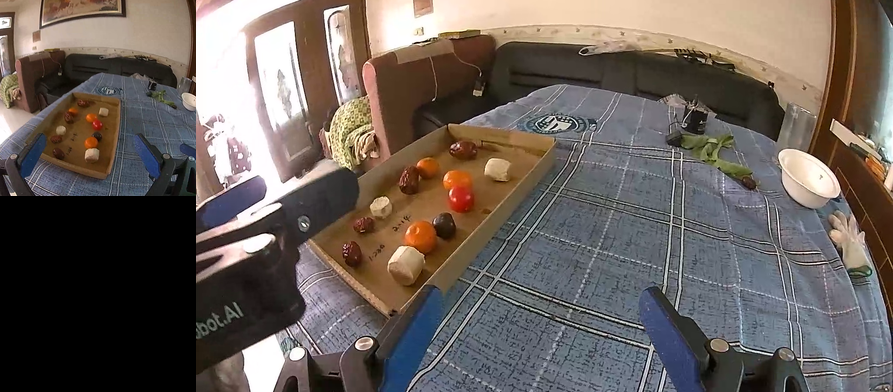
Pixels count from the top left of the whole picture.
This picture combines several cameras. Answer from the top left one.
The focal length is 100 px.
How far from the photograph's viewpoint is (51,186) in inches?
4.78

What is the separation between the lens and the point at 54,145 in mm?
229

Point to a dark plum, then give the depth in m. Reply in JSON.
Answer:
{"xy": [96, 135], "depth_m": 0.254}

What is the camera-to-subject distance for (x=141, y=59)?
1.388 metres

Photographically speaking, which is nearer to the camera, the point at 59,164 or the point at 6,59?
the point at 59,164

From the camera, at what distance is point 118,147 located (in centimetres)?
24.6

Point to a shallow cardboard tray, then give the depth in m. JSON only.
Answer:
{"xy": [117, 124], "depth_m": 0.294}

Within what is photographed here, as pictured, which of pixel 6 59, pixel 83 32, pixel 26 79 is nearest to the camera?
pixel 26 79

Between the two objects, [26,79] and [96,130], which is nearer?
[96,130]

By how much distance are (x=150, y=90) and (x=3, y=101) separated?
2789mm

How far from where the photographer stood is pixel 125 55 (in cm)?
155.0

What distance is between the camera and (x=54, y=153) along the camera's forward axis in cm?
19.5

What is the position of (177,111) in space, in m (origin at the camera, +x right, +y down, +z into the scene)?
(0.380, 0.055, 0.382)

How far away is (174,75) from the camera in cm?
121.9

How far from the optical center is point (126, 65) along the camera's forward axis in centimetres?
140.0

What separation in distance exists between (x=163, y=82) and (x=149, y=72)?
0.847 feet

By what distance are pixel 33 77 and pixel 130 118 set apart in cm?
145.7

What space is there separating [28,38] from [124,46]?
244.1 centimetres

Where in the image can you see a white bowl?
[191,101]

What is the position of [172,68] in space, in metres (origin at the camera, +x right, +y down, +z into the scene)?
(1.225, -0.492, 1.343)

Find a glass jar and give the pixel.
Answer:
(183,87)

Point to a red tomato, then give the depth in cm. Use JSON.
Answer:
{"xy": [96, 124], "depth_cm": 28.4}
